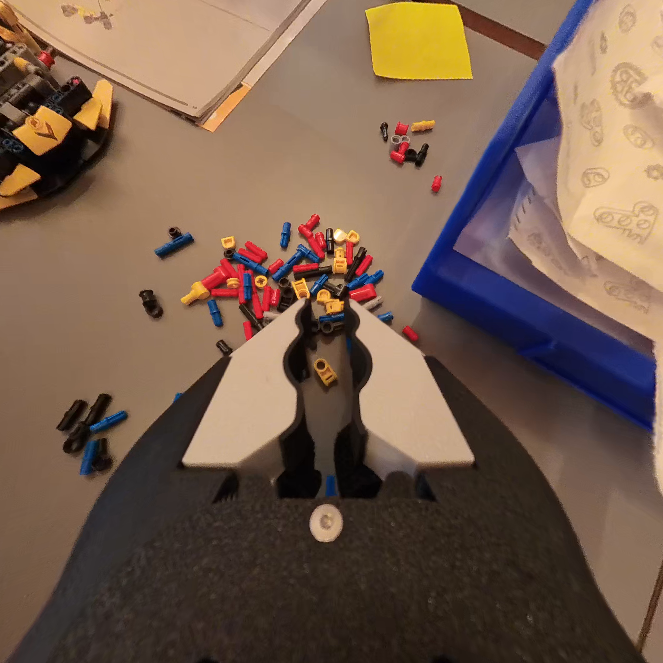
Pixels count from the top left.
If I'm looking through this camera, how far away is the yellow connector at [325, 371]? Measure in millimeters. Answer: ~156 mm.
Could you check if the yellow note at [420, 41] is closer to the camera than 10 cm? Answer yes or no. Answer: No.
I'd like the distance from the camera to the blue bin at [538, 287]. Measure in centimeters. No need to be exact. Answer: ~13 cm.
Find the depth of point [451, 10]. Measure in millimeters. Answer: ~230 mm.
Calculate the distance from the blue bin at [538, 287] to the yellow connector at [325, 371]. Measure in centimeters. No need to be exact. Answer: ~11 cm.
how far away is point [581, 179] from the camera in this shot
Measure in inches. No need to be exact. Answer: ~4 in.
